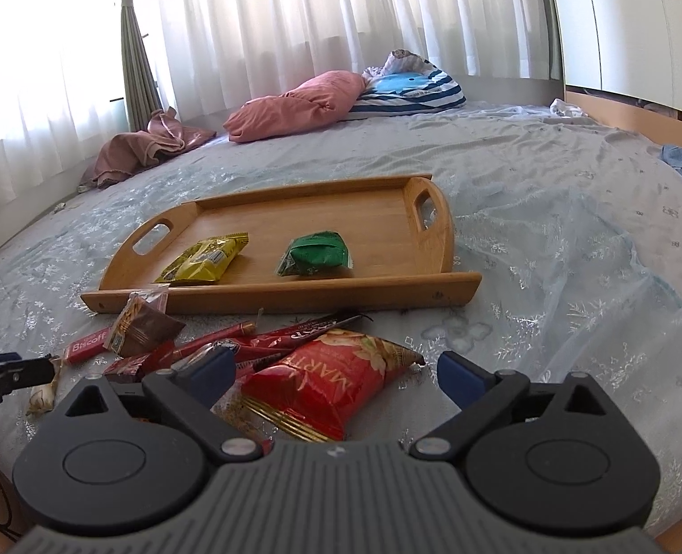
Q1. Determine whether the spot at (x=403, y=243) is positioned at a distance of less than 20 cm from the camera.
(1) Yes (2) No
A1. (2)

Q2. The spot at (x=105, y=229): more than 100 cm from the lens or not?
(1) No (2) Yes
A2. (1)

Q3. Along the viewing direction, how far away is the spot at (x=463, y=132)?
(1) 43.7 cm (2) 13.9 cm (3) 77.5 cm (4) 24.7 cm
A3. (3)

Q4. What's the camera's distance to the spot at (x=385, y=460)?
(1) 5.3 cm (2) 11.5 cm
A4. (1)

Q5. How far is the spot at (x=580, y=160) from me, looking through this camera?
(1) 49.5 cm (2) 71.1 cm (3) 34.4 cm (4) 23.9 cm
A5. (1)

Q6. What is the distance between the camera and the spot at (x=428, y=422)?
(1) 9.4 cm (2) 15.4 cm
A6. (2)

